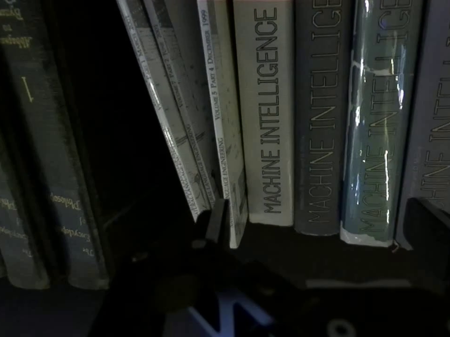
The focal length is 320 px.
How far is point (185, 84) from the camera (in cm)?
22.1
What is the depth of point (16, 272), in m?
0.26
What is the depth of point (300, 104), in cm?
23.7
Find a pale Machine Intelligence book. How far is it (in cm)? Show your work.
Location: (266, 117)
Opposite edges: (241, 113), (293, 112)
Size in the image = sqrt((293 - 241)^2 + (113 - 112)^2) = 52 px
Real size ≈ 4.0 cm
Distance from the camera = focal length * real size / size in the image = 320 * 4.0 / 52 = 24.6 cm
